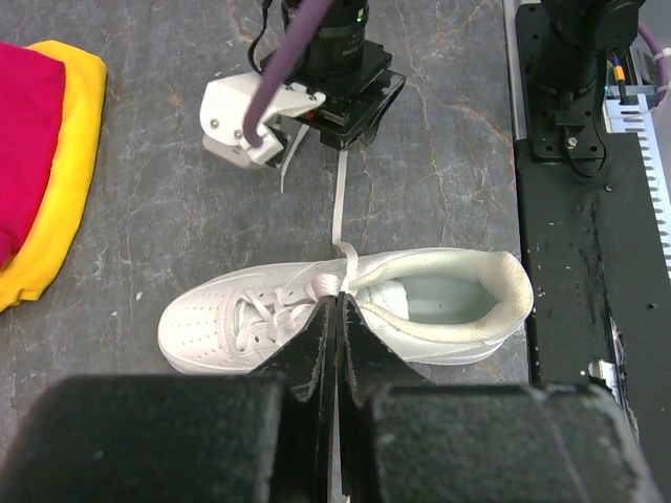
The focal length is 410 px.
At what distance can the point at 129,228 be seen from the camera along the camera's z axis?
41.4cm

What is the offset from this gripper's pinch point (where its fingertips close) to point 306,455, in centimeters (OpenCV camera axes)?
(-0.3, 0.9, -9.4)

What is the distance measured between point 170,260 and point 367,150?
223mm

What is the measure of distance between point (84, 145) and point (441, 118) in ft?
1.245

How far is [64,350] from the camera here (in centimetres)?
37.6

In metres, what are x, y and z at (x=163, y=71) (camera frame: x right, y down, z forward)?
(-0.212, -0.215, 0.483)

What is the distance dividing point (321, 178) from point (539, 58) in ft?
0.789

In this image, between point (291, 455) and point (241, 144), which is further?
point (241, 144)

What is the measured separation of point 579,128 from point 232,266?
35.4cm

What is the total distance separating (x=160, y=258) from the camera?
1.309ft

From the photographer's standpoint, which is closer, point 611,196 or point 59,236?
point 611,196

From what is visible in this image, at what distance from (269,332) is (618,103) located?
40.5 centimetres

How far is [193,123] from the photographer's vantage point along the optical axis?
0.452m

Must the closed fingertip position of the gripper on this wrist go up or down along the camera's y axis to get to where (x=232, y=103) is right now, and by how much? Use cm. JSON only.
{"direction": "up", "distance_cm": 11.2}

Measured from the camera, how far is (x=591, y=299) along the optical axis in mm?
344

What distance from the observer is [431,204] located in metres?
0.390

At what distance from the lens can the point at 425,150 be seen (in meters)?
0.412

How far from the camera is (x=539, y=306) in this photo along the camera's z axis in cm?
34.8

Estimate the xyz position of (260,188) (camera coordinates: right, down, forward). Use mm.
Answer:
(-82, -65, 415)

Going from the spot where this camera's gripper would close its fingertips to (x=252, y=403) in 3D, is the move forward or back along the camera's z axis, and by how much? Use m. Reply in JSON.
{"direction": "back", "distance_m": 0.117}

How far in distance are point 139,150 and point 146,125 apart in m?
0.033

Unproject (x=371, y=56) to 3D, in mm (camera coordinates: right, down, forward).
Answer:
(23, -150, 311)

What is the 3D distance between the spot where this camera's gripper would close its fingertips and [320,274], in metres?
0.147

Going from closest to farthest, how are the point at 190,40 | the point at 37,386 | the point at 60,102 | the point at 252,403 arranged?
the point at 252,403 < the point at 37,386 < the point at 60,102 < the point at 190,40

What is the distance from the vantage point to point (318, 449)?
0.180 feet

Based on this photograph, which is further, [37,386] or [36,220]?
[36,220]

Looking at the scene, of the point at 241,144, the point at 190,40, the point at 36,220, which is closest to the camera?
the point at 241,144
